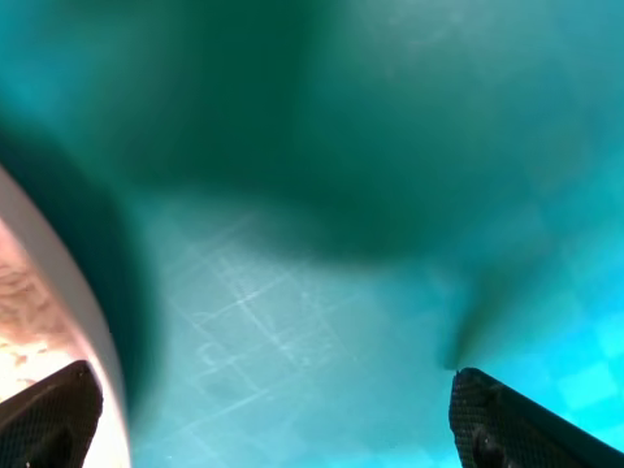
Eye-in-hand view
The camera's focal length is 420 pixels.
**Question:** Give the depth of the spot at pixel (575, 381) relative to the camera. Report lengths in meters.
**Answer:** Approximately 0.112 m.

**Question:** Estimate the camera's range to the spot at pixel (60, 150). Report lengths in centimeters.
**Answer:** The camera is 7.7 cm from the spot at pixel (60, 150).

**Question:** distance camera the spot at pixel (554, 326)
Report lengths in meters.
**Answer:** About 0.104 m from the camera.

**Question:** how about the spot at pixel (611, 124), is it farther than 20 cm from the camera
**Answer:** No

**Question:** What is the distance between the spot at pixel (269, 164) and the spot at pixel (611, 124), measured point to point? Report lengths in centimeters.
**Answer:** It's about 6.4 cm.

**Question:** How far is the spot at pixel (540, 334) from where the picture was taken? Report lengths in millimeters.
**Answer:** It's about 105 mm away.

